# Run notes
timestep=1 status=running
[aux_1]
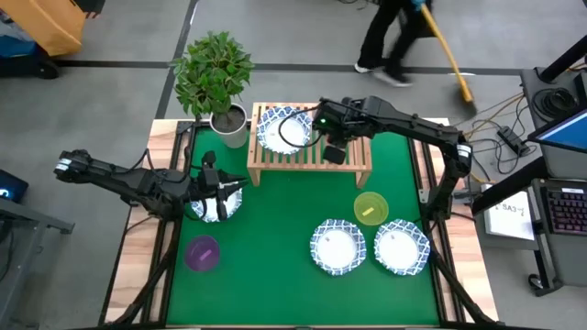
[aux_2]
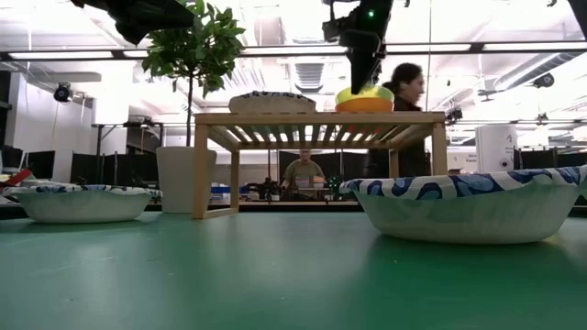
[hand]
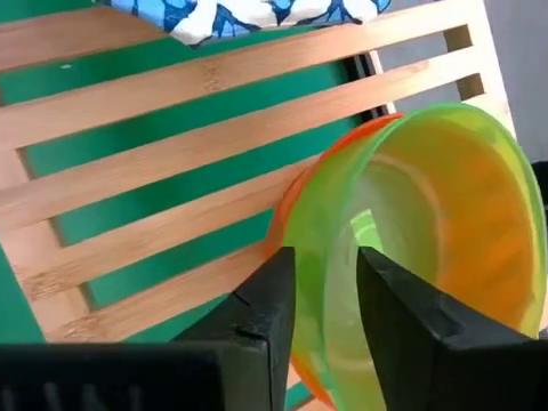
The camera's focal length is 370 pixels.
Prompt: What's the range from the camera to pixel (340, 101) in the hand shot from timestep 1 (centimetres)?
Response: 17.5 centimetres.

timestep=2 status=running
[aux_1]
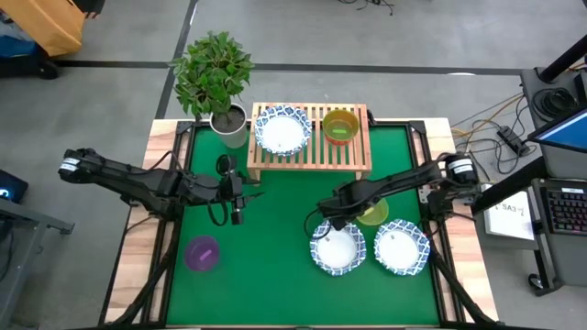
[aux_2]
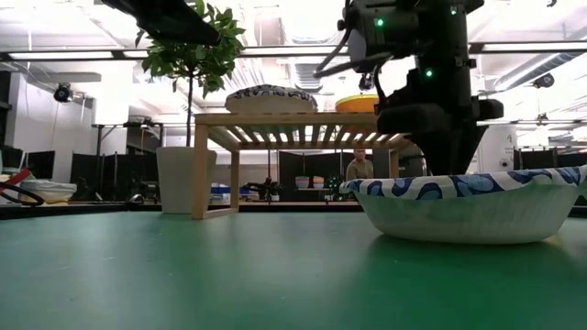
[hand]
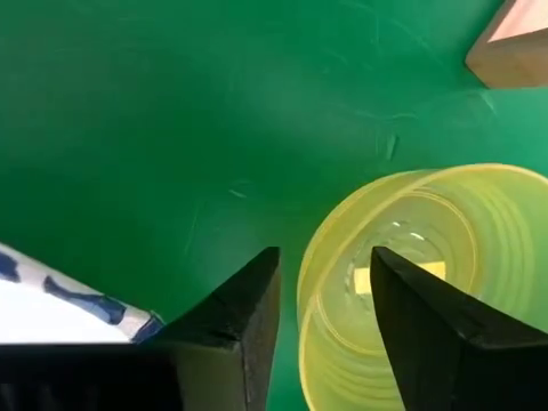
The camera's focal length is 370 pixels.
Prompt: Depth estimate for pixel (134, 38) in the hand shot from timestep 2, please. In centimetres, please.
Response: 13.4 centimetres from the camera.

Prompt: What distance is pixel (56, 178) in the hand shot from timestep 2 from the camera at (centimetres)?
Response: Looks like 14.2 centimetres.

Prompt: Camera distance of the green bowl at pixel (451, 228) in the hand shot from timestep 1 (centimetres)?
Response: I'd estimate 16.9 centimetres.

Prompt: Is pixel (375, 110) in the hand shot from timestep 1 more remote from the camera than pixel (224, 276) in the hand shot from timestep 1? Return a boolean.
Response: true

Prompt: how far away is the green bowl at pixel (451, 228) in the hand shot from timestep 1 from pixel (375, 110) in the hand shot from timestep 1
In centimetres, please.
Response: It comes to 7.0 centimetres.

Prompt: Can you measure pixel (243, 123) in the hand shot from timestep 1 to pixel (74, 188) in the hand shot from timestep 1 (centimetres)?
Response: It comes to 7.1 centimetres.

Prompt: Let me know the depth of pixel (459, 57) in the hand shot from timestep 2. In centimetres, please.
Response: 15.0 centimetres.

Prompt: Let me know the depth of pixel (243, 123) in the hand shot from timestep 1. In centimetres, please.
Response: It's 16.2 centimetres away.

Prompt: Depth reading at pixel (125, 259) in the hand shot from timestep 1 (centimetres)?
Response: About 15.0 centimetres.

